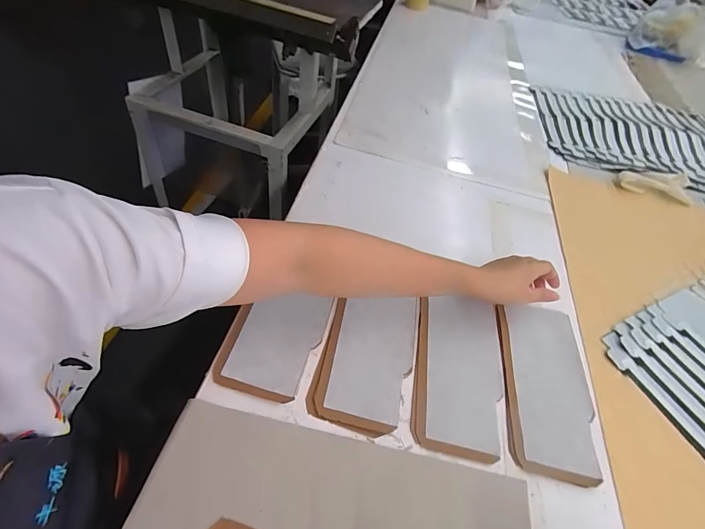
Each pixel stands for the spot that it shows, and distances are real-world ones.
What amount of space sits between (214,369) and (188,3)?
0.766 metres

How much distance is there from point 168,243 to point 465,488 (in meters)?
0.358

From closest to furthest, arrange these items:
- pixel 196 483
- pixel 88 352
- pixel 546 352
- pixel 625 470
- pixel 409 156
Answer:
pixel 88 352, pixel 196 483, pixel 625 470, pixel 546 352, pixel 409 156

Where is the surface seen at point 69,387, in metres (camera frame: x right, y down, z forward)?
(-0.236, 0.103, 0.296)

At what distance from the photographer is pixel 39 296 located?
0.197 m

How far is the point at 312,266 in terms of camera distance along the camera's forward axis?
35.0 cm

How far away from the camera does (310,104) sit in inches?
39.30

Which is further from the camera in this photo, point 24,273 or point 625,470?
point 625,470

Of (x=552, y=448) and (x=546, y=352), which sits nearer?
(x=552, y=448)

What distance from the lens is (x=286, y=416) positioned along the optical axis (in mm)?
377

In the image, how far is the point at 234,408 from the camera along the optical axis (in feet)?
1.223

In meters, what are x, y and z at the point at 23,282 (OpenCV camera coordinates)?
(-0.176, 0.010, 0.191)

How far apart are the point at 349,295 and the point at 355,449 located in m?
0.161

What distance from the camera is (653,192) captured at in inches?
29.83

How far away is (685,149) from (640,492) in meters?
0.844

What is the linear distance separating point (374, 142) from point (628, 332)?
533 millimetres

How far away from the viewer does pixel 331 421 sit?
38.1 centimetres

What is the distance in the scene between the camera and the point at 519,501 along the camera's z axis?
1.176 feet

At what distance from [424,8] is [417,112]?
0.784m

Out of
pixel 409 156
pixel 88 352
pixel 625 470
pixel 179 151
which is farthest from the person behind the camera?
pixel 179 151

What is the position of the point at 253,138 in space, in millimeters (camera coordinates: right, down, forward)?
(-239, -301, 878)

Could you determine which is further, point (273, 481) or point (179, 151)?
point (179, 151)

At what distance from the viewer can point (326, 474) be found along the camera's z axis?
1.136 feet
